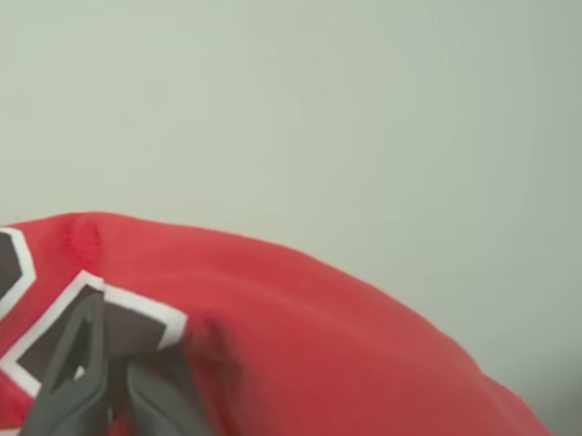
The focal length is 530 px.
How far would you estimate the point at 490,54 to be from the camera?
424 mm

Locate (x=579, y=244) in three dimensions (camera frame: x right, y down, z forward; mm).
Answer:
(213, 24, 474)

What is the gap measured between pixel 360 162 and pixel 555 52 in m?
0.14

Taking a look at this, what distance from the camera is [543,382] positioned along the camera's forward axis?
530 millimetres

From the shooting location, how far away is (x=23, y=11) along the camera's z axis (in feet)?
1.41

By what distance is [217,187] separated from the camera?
482mm

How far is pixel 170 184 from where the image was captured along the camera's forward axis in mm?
485

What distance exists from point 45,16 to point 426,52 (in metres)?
0.29

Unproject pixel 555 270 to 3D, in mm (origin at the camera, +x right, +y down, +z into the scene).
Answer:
(203, 45, 485)

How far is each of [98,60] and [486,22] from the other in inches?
11.15

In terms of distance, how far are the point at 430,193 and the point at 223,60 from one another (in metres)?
0.19

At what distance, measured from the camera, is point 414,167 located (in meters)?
0.46

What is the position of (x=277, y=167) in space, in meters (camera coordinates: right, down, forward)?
(-0.012, -0.042, 0.470)

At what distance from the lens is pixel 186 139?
46.6 cm

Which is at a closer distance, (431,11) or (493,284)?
(431,11)

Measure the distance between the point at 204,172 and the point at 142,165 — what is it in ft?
0.19

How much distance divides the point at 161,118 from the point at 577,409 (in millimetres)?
453

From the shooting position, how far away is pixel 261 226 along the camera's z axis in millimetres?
493

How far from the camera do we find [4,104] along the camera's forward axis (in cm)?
46.5
